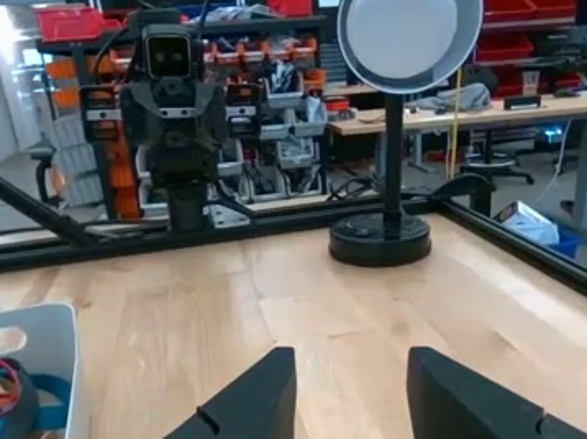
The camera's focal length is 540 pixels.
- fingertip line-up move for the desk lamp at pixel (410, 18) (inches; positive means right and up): 3.4, 4.0
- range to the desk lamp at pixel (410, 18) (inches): 17.9
